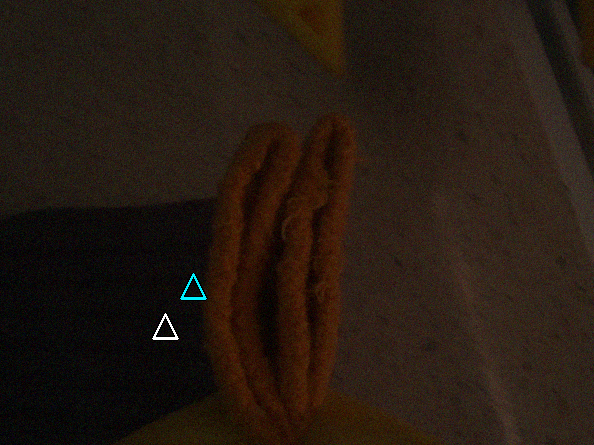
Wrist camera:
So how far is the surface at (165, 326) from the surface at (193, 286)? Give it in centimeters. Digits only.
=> 1.5
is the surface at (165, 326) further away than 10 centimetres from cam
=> yes
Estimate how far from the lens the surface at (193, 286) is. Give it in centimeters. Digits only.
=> 15.7
